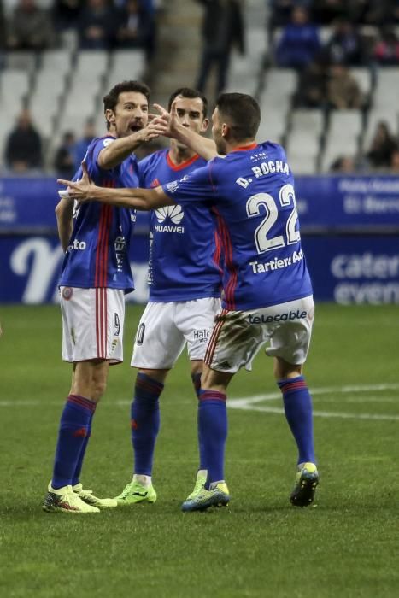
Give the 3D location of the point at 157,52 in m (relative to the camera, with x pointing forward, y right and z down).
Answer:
(54.94, -0.82, -4.80)

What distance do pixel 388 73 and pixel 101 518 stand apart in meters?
38.3

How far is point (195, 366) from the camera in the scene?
15.6 metres

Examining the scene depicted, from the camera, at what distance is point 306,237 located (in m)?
40.2

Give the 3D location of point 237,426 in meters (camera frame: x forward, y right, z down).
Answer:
(20.64, 0.28, 0.93)

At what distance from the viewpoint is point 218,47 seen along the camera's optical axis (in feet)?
163

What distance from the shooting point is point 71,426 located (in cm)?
1416

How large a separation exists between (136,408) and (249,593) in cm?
521

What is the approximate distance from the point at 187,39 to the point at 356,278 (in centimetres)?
1573

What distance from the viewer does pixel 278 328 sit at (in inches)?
564

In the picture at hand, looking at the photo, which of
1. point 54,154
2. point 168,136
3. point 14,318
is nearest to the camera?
point 168,136

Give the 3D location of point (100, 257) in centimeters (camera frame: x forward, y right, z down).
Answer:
(1442, -51, -21)

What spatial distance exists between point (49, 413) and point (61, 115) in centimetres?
3037

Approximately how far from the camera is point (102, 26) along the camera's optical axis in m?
53.5

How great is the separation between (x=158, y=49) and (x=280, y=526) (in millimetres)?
42492

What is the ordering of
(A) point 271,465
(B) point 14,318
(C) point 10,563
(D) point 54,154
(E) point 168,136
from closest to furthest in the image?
(C) point 10,563
(E) point 168,136
(A) point 271,465
(B) point 14,318
(D) point 54,154

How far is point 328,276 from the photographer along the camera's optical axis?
40.3 m

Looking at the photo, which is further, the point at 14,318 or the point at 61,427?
the point at 14,318

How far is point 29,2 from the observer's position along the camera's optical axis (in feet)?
175

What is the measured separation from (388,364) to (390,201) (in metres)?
12.2

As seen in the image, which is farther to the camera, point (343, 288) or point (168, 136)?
point (343, 288)

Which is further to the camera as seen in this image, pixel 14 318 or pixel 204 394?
pixel 14 318

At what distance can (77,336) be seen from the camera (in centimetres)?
1430
